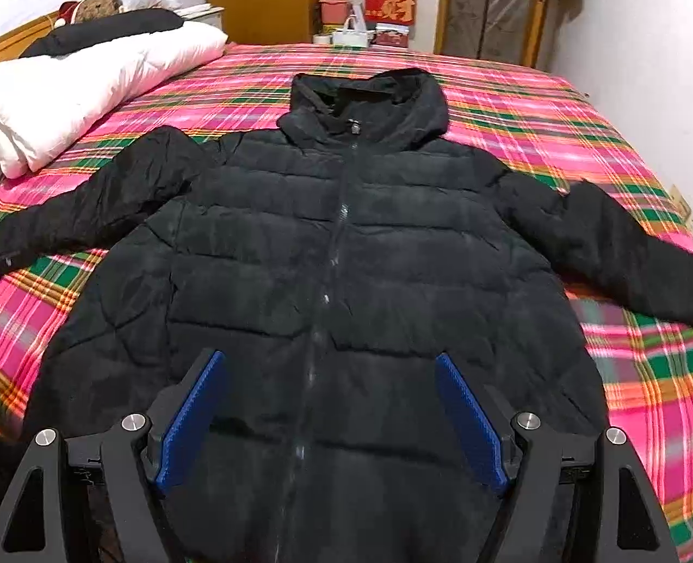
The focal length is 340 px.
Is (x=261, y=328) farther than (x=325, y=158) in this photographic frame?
No

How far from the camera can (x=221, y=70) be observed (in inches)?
34.56

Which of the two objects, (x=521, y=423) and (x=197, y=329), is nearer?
(x=521, y=423)

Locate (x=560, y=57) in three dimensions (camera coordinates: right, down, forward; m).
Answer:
(1.702, -1.701, 1.763)

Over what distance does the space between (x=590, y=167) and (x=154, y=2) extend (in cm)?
205.8

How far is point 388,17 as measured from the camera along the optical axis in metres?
1.969

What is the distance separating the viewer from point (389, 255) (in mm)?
322

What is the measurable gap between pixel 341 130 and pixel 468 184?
199 mm

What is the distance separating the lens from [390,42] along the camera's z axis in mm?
2098

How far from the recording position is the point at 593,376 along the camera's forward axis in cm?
22.9

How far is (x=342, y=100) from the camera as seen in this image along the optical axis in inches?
18.81

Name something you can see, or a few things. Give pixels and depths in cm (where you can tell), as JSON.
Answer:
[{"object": "bed", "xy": [657, 393]}, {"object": "rolled white quilt", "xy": [75, 92], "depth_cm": 52.3}, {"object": "black jacket", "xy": [347, 283], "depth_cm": 29.9}]

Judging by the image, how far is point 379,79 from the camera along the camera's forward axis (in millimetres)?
555

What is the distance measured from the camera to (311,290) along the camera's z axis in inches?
11.54

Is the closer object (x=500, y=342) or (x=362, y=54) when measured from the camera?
(x=500, y=342)

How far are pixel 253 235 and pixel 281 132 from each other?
0.231m

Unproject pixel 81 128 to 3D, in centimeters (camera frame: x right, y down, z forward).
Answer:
(-65.3, -37.3, 56.8)

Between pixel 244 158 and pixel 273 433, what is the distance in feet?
1.160
